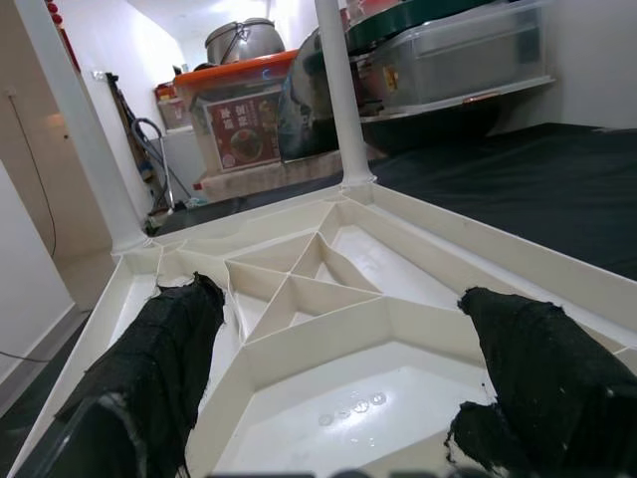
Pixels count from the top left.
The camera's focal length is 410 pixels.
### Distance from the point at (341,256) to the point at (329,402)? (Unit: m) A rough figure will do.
0.17 m.

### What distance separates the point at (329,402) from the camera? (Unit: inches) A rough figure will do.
9 in.

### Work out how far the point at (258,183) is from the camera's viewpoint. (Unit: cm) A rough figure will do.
113 cm.

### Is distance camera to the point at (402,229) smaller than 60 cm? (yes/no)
Yes.

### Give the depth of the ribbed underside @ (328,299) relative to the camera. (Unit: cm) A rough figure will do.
30 cm.

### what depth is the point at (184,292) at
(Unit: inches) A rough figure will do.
3 in.

